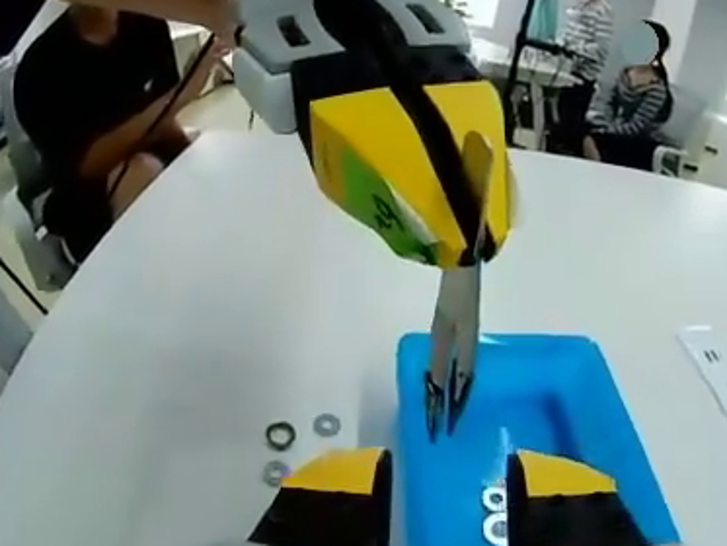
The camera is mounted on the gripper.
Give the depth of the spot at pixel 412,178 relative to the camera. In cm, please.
8.3 cm.
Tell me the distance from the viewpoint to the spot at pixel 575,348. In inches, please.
8.7 in.
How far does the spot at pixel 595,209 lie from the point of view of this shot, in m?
0.483 m.
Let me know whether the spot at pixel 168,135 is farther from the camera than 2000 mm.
No.
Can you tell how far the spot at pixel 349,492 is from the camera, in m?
0.083 m.
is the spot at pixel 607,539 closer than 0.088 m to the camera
Yes.
